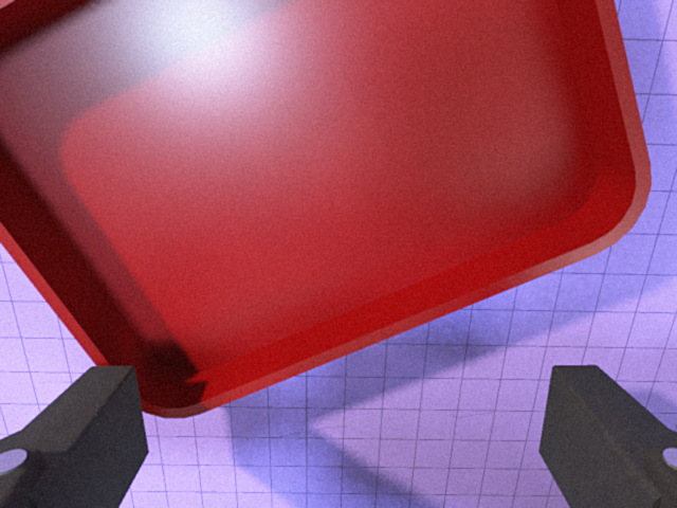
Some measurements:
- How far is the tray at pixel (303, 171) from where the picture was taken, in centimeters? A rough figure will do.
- 10 cm
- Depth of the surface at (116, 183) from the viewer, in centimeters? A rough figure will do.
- 10 cm
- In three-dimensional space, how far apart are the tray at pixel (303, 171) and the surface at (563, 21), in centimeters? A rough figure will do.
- 6 cm
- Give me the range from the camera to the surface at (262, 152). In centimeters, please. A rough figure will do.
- 10 cm
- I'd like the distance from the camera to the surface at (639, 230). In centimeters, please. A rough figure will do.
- 11 cm
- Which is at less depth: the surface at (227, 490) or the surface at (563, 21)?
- The surface at (563, 21)
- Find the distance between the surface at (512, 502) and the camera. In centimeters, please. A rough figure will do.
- 14 cm
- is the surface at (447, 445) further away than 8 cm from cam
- Yes
